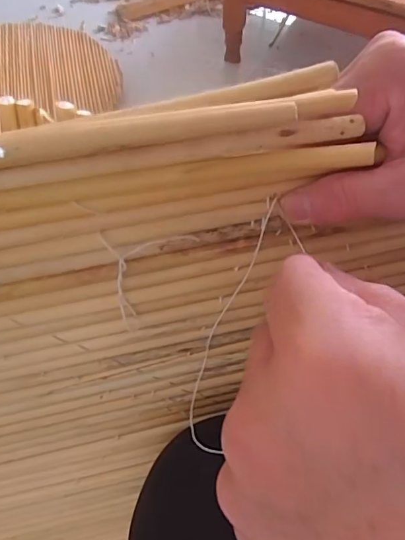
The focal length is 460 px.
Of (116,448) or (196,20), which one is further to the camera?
(196,20)

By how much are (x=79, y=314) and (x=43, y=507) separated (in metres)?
0.158

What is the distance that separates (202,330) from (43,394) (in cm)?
8.6

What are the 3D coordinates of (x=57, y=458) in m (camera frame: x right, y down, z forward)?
(-0.082, 0.107, 0.268)

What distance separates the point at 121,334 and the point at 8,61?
103.8cm

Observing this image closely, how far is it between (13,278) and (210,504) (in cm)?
14.9

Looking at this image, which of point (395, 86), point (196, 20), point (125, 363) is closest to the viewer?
point (395, 86)

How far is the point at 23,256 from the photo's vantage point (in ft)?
0.619

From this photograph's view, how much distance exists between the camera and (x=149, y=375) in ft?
0.796

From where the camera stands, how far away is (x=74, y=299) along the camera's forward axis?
206 millimetres

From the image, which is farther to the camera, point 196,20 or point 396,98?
point 196,20

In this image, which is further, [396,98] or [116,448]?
[116,448]

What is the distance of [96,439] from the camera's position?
265 millimetres

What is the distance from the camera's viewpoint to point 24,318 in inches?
8.18

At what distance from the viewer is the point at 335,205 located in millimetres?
179

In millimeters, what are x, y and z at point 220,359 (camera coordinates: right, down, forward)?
(11, 48, 246)

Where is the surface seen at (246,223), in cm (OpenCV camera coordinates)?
(1.9, -2.0, 19.7)

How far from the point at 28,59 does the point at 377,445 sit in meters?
1.178

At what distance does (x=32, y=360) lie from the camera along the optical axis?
0.223 metres

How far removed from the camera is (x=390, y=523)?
0.090 meters

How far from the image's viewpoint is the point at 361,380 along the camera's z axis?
92 mm

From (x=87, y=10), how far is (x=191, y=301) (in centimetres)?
123.8

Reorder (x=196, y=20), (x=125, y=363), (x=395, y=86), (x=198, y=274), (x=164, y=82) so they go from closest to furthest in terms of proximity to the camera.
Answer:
(x=395, y=86) → (x=198, y=274) → (x=125, y=363) → (x=164, y=82) → (x=196, y=20)
